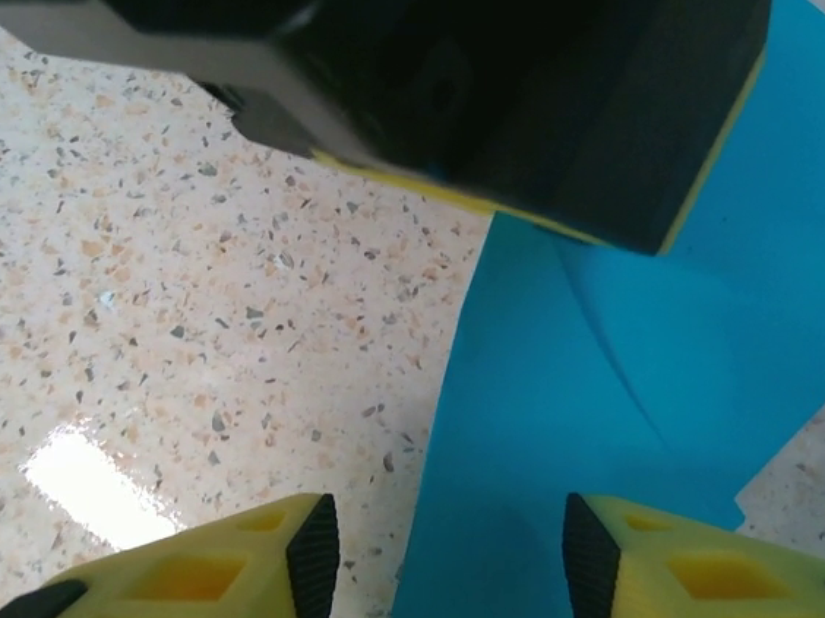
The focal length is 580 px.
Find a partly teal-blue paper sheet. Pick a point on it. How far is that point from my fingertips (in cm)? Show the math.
Where the fingertips would meet: pixel (450, 522), depth ≈ 9.3 cm
Partly teal-blue paper sheet: pixel (647, 380), depth ≈ 12.7 cm
Ahead = object depth - fingertip depth = 12.7 - 9.3 = 3.4 cm
Right of the fingertips ≈ 4.4 cm
Down from the fingertips ≈ -1.9 cm
Distance = √(ahead² + right² + down²) = √(3.4² + 4.4² + (-1.9)²) = 5.9 cm
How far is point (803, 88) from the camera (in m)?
0.136
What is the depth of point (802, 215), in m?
0.131
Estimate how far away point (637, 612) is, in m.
0.061
